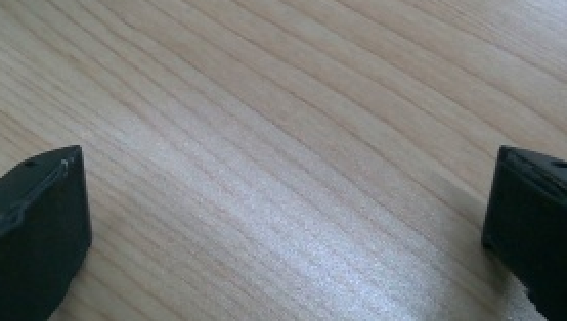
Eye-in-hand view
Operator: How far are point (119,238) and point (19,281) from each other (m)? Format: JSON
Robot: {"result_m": 0.037}
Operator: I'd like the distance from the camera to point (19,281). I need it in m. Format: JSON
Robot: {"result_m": 0.061}
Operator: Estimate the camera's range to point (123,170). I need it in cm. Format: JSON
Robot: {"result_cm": 10.5}
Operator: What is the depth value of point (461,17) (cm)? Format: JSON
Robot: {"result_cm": 13.2}
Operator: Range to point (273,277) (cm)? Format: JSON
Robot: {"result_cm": 9.8}
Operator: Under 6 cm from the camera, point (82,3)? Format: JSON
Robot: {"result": false}
